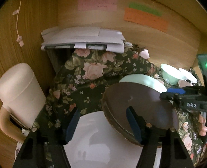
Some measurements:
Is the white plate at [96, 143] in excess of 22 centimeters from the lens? no
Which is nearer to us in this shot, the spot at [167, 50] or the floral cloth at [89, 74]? It looks like the floral cloth at [89, 74] is nearer.
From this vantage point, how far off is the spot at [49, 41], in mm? 174 millimeters, roughly.
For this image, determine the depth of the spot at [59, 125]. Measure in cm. Around 7.3 centimeters.
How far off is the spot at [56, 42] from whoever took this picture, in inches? 6.6 inches or so.
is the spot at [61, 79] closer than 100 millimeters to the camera no
